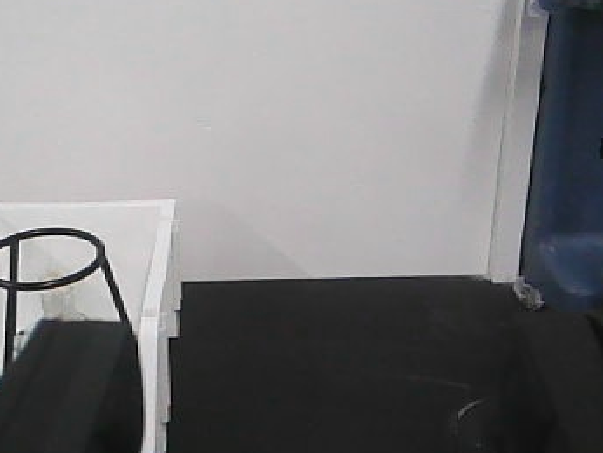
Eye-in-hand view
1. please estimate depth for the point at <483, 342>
It's 0.735 m away.
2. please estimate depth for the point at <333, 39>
It's 0.726 m away.
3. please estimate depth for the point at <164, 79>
It's 0.733 m away.
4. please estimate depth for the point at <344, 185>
It's 0.787 m away.
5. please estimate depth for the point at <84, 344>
It's 0.109 m away.
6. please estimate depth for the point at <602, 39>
It's 0.709 m away.
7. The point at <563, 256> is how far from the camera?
It's roughly 0.762 m from the lens.
